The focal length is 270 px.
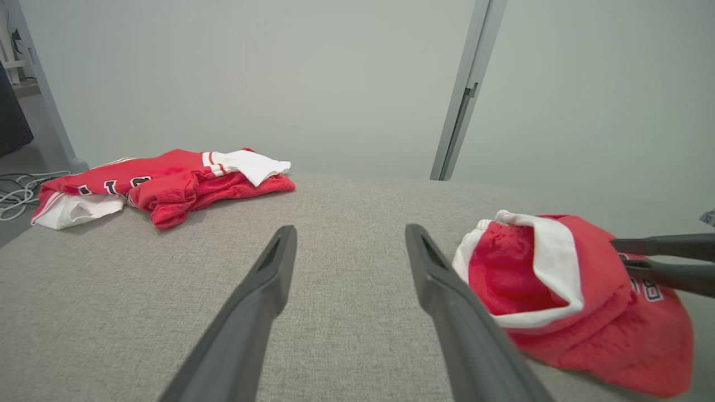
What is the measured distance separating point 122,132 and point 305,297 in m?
0.772

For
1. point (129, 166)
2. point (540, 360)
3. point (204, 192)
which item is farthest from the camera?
point (129, 166)

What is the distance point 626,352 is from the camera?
0.170 metres

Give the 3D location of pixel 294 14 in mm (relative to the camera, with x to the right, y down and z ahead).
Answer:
(-133, -420, 567)

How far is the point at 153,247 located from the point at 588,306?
35.4cm

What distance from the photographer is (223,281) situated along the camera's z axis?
232 millimetres

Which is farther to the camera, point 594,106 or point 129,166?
point 594,106

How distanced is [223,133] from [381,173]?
42.8cm

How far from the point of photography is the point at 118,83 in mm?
617

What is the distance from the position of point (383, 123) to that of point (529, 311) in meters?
0.590

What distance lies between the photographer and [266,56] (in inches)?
23.87

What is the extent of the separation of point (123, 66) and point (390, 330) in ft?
2.635

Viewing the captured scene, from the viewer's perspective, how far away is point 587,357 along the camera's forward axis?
180 mm

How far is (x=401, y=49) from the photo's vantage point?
612mm

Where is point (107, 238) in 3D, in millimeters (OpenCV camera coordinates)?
(-255, 25, 271)

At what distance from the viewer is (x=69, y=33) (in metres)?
0.552

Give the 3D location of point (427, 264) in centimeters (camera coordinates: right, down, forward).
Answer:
(2.1, 1.6, 8.5)

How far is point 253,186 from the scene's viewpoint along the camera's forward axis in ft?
1.124

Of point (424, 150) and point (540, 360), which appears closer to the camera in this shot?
point (540, 360)

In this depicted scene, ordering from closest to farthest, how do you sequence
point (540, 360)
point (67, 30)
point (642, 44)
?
point (540, 360) → point (67, 30) → point (642, 44)

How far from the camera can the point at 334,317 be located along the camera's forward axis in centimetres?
21.2

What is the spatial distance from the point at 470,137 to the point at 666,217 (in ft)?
1.400
